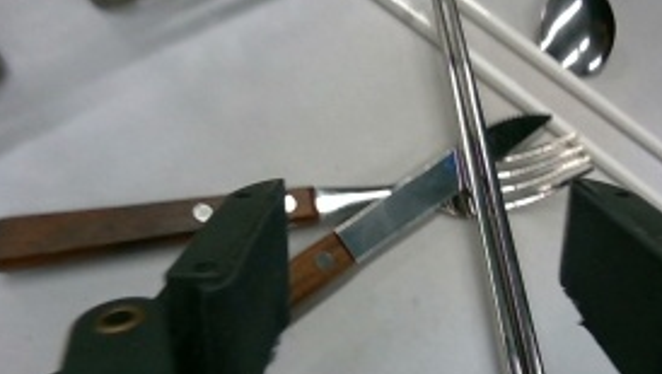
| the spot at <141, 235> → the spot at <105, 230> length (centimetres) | 1 |
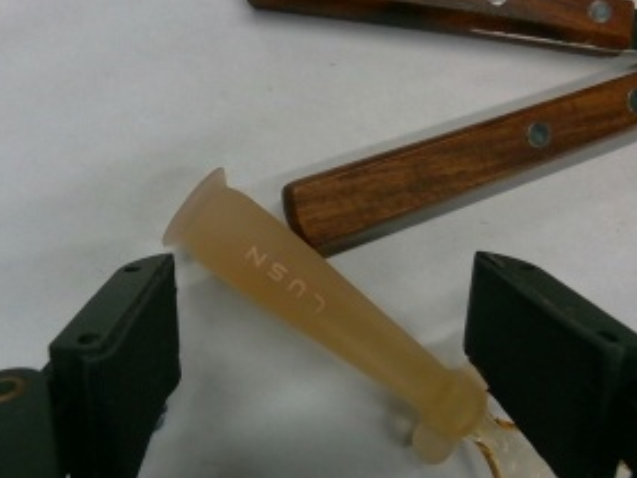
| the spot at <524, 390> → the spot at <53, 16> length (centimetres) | 13 |
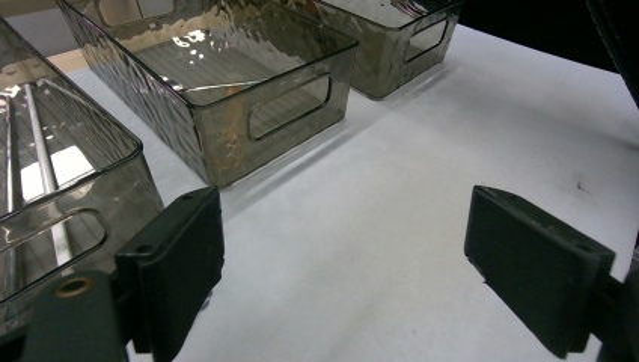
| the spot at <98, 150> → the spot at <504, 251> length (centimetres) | 29 |
